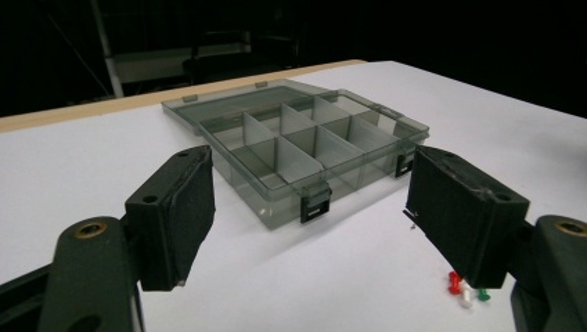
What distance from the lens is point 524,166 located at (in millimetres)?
336

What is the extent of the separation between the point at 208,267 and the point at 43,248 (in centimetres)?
11.3

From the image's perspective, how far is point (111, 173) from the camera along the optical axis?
279mm

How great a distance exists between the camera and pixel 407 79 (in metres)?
0.577

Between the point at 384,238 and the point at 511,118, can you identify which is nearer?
the point at 384,238

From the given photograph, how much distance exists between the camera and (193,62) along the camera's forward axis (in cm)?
121.1

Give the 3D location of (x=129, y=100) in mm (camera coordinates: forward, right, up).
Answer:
(449, -245, 98)

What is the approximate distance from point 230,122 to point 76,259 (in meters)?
0.262

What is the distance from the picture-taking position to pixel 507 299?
0.193 meters

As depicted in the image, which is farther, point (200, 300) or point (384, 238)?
point (384, 238)

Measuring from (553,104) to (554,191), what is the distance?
0.425m

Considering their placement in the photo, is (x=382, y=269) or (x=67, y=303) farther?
(x=382, y=269)

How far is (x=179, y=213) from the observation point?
0.076 meters

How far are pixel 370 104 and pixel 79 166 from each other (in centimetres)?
31.2

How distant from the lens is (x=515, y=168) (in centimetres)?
33.3

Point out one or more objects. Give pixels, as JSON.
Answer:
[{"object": "box", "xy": [305, 148]}]

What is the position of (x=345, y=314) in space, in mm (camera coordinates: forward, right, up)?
(177, 32, -89)

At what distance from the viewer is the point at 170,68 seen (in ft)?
4.900
